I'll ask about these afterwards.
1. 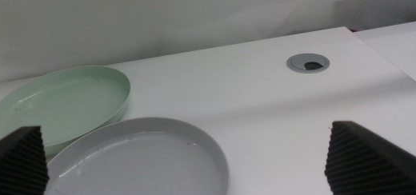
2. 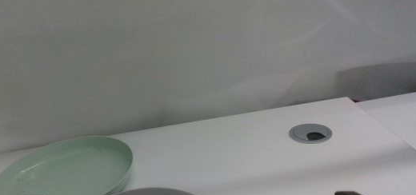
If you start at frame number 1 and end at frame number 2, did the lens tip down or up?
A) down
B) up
B
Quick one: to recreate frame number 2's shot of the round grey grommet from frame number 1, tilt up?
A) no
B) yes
B
